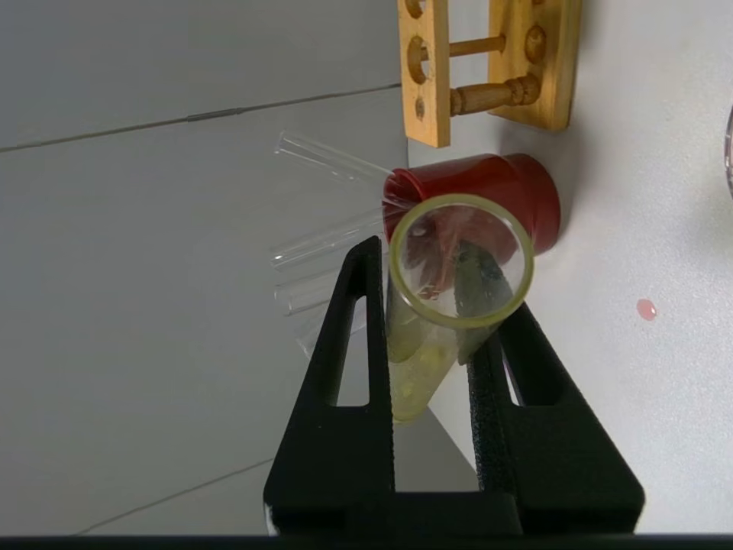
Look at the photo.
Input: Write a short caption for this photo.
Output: Gripper holding a clear tube near a red cup
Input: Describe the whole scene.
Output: A black two-fingered gripper holds a clear, yellow-tinted tube with its open end facing the camera. Behind it, a red cup holding several clear tubes stands on a white surface beside a wooden rack with round holes. A small reddish spot lies on the surface, and plain grey-white panels form the background.
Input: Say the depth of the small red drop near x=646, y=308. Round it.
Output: Roughly 0.26 m.
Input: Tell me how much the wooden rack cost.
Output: Can't tell from a photo.
